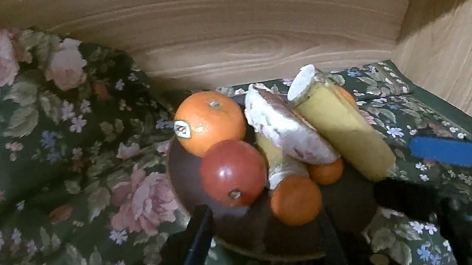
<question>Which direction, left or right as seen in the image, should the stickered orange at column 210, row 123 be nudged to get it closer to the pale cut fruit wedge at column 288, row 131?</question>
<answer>right</answer>
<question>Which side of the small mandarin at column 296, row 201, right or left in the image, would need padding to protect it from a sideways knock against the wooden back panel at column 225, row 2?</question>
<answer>left</answer>
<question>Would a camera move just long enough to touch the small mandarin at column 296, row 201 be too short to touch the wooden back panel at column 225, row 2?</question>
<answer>yes</answer>
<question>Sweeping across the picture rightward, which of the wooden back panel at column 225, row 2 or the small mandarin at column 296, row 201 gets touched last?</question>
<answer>the small mandarin</answer>
